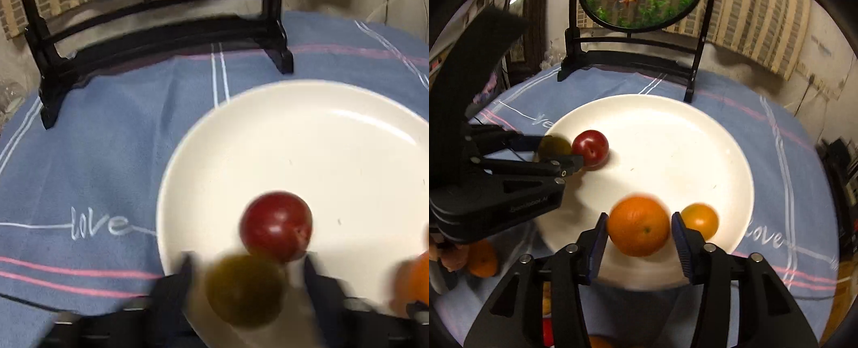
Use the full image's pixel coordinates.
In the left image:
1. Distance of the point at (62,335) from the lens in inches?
2.2 in
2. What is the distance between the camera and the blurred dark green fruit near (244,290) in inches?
4.0 in
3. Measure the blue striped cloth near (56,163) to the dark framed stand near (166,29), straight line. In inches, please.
8.8 in
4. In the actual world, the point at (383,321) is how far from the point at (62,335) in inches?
4.1 in
